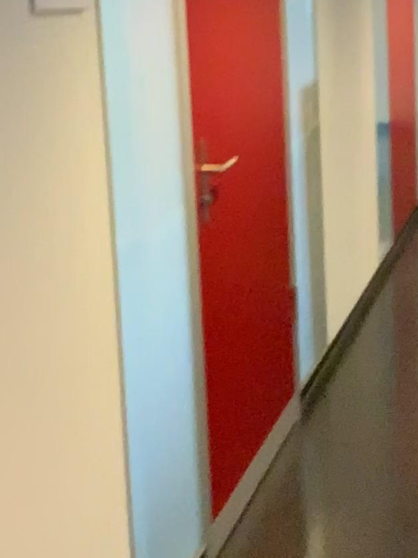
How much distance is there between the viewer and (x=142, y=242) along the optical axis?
2.47m

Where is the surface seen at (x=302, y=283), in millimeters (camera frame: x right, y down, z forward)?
(338, 14, 3899)

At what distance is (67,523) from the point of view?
7.05 feet

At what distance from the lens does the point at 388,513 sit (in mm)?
3168

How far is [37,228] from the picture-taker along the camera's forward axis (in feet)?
6.42

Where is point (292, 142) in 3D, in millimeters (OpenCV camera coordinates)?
(290, -471, 3704)

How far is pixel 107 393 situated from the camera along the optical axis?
229cm

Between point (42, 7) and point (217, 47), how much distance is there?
3.39 ft

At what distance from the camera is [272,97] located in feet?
11.2

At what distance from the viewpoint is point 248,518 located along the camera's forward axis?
3.20m

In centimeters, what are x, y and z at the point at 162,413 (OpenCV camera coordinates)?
(-11, 32, 264)

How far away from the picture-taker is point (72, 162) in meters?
2.08

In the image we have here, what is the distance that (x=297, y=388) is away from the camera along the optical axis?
12.9 ft
